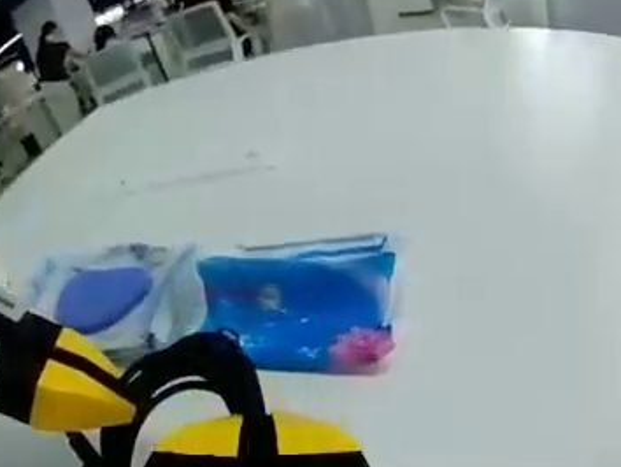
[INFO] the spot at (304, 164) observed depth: 0.394 m
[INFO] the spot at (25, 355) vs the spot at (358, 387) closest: the spot at (25, 355)
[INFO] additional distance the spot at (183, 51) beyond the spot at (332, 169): 1.970 m
